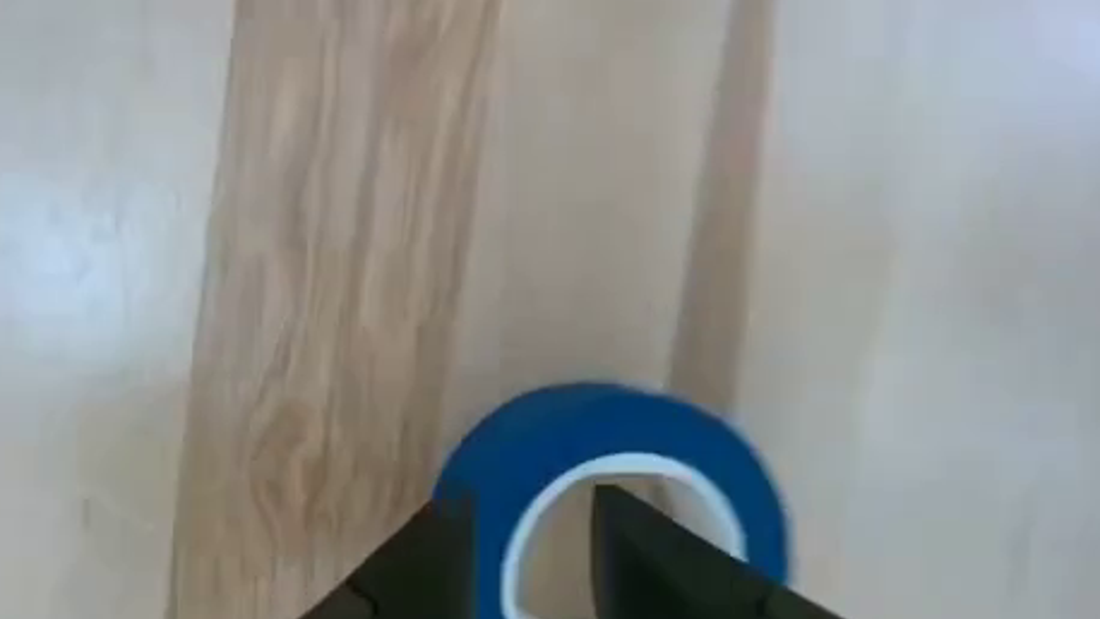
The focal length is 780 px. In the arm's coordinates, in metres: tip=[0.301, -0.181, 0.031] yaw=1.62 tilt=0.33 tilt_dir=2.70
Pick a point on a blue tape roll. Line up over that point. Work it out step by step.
Blue tape roll: at (565, 425)
Spot straight below the gripper: (510, 492)
Error right in the image ≈ 0.010 m
Error up in the image ≈ 0.011 m
Image right, in the arm's axes = (cos(yaw), sin(yaw)) = (cos(1.62), sin(1.62)) = (-0.049, 0.999)
Image up, in the arm's axes = (-sin(yaw), cos(yaw)) = (-0.999, -0.049)
Move = error right × image right + error up × image up = 0.010 × (-0.049, 0.999) + 0.011 × (-0.999, -0.049) = (-0.011, 0.009) m
New position = tip + move = (0.301, -0.181) + (-0.011, 0.009) = (0.290, -0.172) m
Length of the move = √((-0.011)² + 0.009²) = 0.014 m
Lined up before moving (within 0.02 m)? 0.014 < 0.02, so yes
